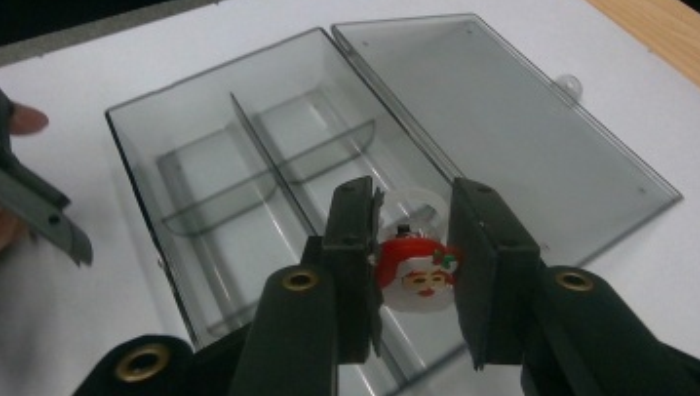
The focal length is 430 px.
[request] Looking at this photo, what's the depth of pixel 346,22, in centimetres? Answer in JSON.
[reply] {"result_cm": 30.6}
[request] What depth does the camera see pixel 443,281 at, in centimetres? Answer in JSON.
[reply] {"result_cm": 8.8}
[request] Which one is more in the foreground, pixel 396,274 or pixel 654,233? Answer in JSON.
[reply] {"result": "pixel 396,274"}
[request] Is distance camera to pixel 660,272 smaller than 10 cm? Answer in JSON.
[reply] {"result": false}
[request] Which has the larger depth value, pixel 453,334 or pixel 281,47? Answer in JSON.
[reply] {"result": "pixel 281,47"}
